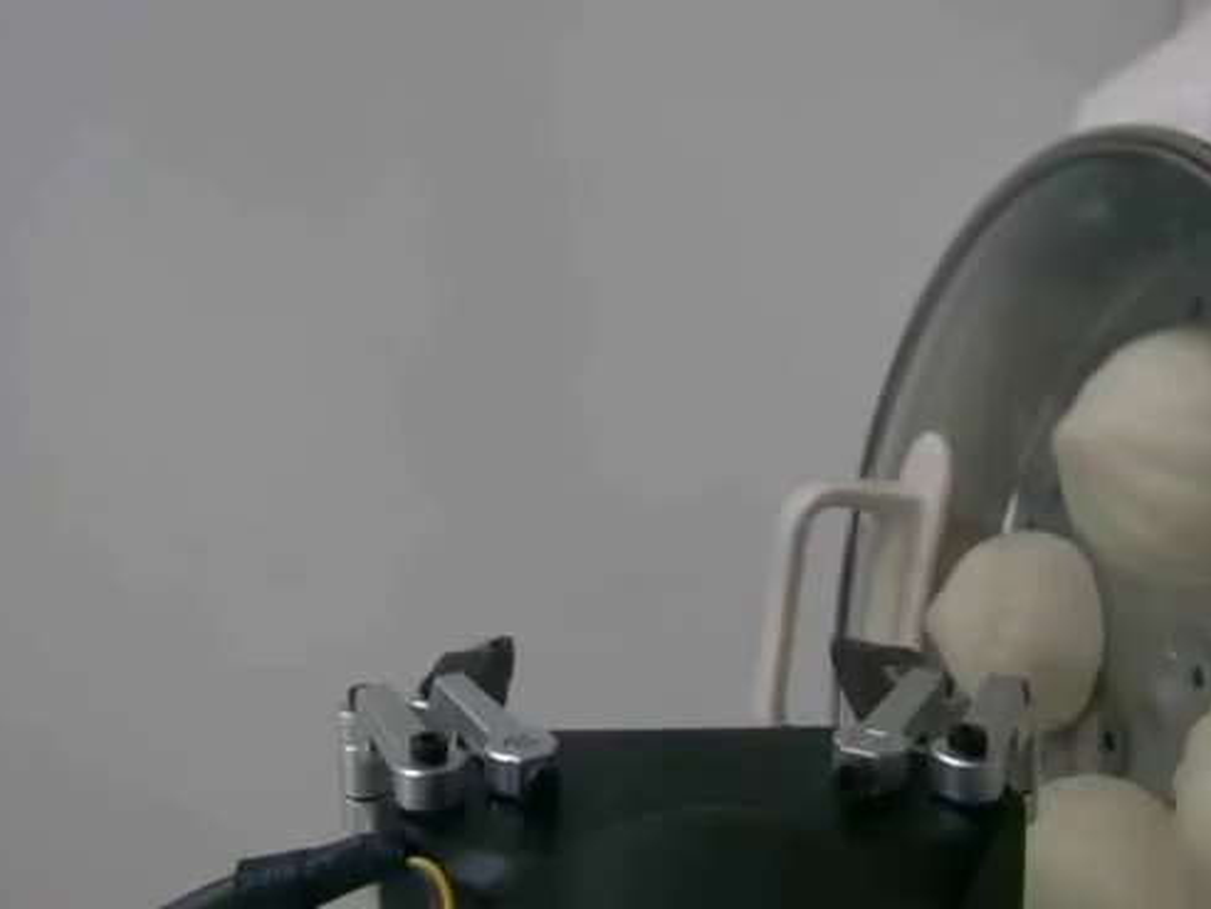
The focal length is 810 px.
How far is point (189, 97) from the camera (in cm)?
53.4
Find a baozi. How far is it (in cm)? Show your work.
Location: (1185, 428)
Edge pixels: (1185, 329), (1185, 586)
Apparent size = 586 - 329 = 257 px
Physical size ≈ 7.6 cm
Depth = focal length · physical size / apparent size = 810 · 7.6 / 257 = 24.0 cm
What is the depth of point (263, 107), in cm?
53.4
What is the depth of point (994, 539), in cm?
32.8
